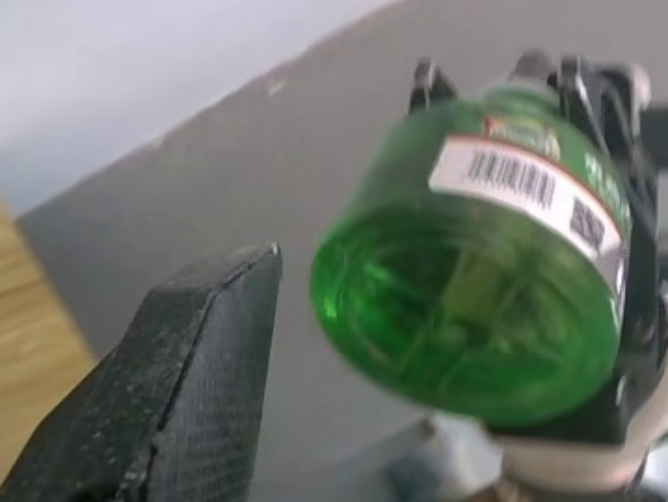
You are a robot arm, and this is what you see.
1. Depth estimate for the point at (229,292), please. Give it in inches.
3.2 inches.
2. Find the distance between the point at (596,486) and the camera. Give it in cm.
23.9 centimetres.
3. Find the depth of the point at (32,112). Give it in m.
0.491 metres.
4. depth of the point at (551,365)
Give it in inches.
4.5 inches.
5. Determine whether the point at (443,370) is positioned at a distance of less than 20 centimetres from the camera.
Yep.
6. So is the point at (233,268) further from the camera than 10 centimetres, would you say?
Nope.
